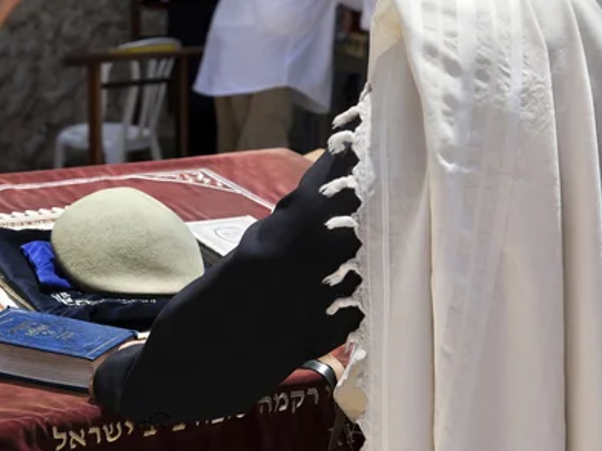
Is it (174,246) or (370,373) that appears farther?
(174,246)

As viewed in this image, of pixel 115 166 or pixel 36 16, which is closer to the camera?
pixel 115 166

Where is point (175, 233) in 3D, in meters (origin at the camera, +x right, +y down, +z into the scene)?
(-0.19, 0.01, 2.00)

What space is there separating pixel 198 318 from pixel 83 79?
4.51 m

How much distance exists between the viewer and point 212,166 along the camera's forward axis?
2.82m

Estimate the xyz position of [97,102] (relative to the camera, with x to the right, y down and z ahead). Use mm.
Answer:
(-668, -406, 4257)

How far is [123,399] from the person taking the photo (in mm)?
1441

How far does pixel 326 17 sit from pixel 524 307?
11.1 ft

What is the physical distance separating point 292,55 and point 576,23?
3284 millimetres

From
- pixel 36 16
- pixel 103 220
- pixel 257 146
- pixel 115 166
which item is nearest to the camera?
pixel 103 220

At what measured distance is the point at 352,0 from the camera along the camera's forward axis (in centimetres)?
450

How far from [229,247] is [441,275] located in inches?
40.9

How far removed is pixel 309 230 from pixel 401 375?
0.54 ft

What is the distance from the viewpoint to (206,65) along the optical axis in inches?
181

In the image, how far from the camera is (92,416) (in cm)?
162

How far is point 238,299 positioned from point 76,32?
4523 mm

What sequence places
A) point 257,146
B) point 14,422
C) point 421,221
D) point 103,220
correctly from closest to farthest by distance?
point 421,221, point 14,422, point 103,220, point 257,146

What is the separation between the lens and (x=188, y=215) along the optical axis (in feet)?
8.01

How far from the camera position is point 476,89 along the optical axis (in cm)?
123

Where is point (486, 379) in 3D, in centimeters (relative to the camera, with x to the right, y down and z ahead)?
(18, 15, 124)

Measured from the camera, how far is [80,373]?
1668mm

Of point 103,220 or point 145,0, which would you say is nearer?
point 103,220

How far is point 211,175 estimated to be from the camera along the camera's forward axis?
274cm
